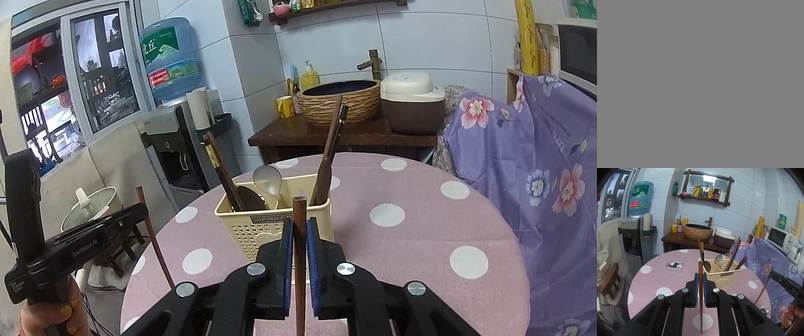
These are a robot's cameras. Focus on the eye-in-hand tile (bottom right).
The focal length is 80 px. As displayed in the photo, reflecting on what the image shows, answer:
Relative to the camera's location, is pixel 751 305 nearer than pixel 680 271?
Yes

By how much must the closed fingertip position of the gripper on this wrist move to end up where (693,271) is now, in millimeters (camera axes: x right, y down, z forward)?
(-41, 57, 301)

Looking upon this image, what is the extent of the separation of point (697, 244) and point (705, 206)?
65.2 cm

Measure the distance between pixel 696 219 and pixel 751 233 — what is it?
990 millimetres

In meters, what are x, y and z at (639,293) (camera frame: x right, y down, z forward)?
(-0.254, 0.163, 0.227)

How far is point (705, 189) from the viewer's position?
0.83 m

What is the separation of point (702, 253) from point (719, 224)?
106.6 cm

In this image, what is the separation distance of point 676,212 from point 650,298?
1.16 meters

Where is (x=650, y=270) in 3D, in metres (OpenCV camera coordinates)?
(-0.273, 0.086, 0.359)

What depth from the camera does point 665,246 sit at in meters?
0.94

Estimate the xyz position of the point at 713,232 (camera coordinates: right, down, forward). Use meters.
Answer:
(0.202, -0.339, 1.180)

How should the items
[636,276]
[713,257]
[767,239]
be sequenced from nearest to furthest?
[636,276], [713,257], [767,239]

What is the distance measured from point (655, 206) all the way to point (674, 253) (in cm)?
63.9

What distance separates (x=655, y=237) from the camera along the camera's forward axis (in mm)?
856

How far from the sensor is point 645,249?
0.75 meters

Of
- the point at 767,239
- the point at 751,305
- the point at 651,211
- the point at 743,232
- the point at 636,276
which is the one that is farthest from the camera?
the point at 743,232

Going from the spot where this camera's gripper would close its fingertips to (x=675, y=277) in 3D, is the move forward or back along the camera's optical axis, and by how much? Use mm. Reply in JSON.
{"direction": "forward", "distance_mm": 239}

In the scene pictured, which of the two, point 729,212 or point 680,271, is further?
point 729,212

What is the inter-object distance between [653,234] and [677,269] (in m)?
0.71

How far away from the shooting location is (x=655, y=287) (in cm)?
28.3

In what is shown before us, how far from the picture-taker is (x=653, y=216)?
2.398 feet

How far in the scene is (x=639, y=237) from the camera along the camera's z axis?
1.966 ft

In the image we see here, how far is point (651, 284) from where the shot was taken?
0.29 meters

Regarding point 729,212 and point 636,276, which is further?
point 729,212

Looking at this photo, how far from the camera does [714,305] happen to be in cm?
6.4

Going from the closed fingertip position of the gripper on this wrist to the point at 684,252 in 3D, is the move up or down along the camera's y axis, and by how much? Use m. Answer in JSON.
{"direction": "up", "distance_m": 0.052}

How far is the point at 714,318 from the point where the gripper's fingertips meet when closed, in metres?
0.22
